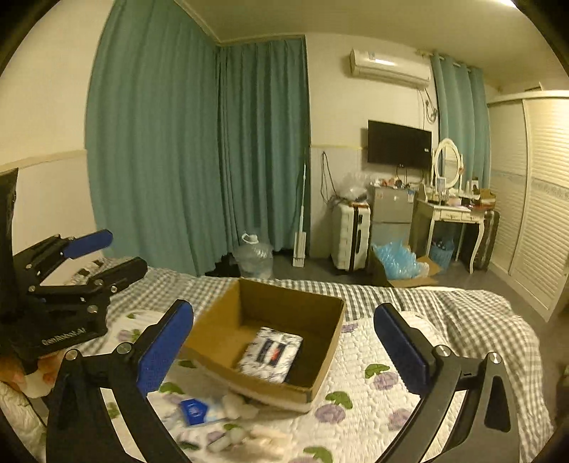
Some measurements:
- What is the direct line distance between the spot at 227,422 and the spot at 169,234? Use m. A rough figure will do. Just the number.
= 1.30
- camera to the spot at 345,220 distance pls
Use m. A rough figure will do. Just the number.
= 1.75
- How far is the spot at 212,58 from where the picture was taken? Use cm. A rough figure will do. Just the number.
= 155
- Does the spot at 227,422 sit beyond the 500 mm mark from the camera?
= No
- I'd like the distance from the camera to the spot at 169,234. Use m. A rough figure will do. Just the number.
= 1.32
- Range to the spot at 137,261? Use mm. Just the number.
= 149
